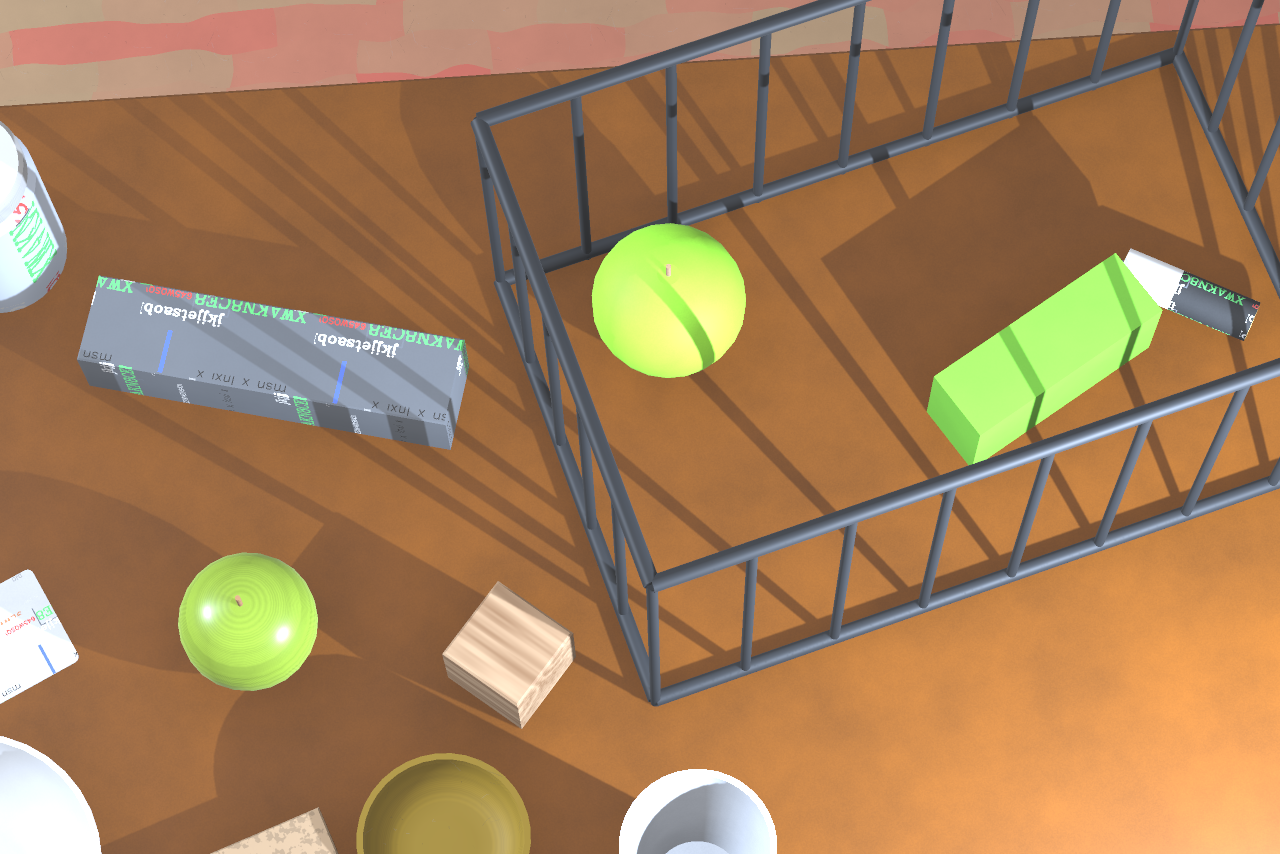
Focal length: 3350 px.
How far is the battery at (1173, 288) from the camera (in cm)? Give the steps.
True size ~ 6.5 cm
Edges: (1130, 270), (1252, 322)
Size in the image = sqrt((1252 - 1130)**2 + (322 - 270)**2) = 133 px
Depth = focal length * true size / size in the image = 3350 * 6.5 / 133 = 163.7 cm
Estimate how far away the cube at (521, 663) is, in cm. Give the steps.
True size ~ 5.3 cm
Edges: (466, 622), (552, 686)
Size in the image = sqrt((552 - 466)**2 + (686 - 622)**2) = 107 px
Depth = focal length * true size / size in the image = 3350 * 5.3 / 107 = 165.9 cm
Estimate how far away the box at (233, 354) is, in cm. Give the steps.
True size ~ 18.8 cm
Edges: (85, 328), (462, 395)
Size in the image = sqrt((462 - 85)**2 + (395 - 328)**2) = 383 px
Depth = focal length * true size / size in the image = 3350 * 18.8 / 383 = 164.4 cm
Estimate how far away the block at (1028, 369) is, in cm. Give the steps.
True size ~ 12.1 cm
Edges: (941, 430), (1145, 290)
Size in the image = sqrt((1145 - 941)**2 + (430 - 290)**2) = 247 px
Depth = focal length * true size / size in the image = 3350 * 12.1 / 247 = 164.1 cm
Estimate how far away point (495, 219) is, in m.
1.605
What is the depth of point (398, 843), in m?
1.590
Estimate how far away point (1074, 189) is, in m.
1.702
